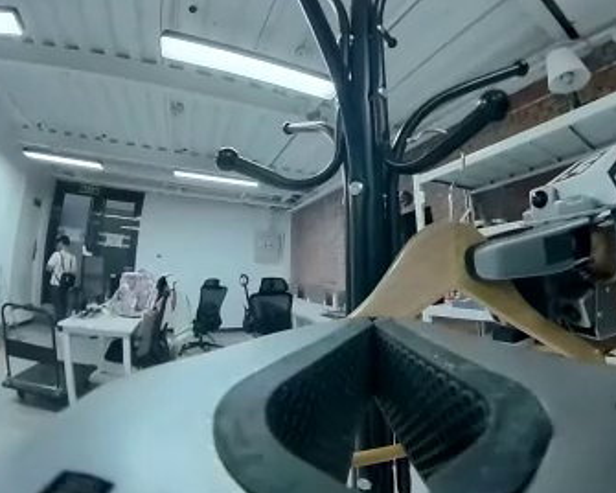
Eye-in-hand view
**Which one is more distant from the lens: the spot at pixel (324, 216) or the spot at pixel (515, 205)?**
the spot at pixel (324, 216)

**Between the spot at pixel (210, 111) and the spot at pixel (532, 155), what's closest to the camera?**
the spot at pixel (532, 155)

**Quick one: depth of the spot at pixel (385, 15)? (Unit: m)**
1.37 m

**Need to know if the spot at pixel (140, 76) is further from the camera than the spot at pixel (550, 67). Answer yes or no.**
yes

